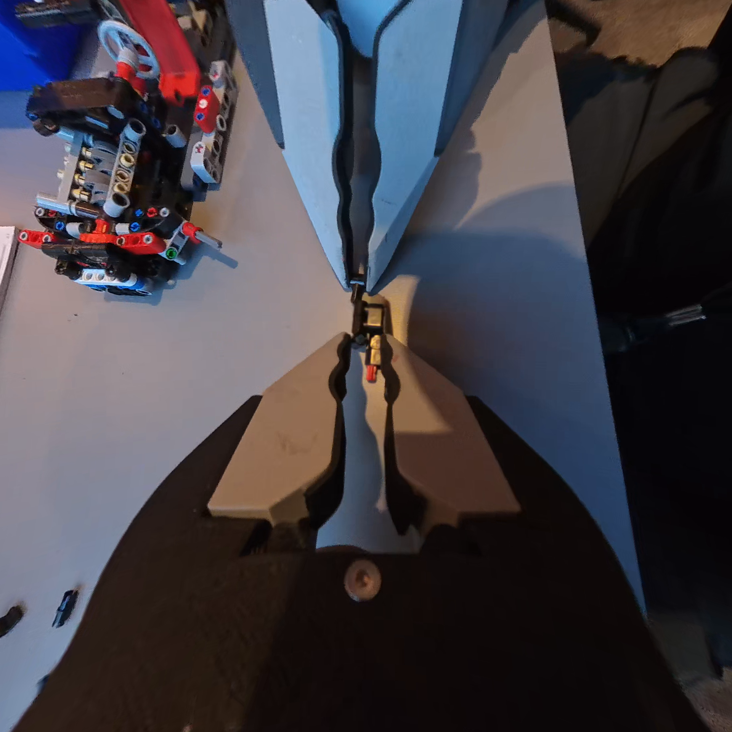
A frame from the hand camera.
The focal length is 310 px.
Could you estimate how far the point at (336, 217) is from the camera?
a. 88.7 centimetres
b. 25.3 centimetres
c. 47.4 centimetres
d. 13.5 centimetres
d
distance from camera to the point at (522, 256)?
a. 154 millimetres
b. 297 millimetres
a
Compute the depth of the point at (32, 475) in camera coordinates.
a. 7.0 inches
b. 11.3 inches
a
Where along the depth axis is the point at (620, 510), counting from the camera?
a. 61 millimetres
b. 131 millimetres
b
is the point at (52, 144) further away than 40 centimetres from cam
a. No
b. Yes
a
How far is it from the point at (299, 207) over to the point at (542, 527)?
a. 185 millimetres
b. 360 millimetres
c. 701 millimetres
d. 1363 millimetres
a
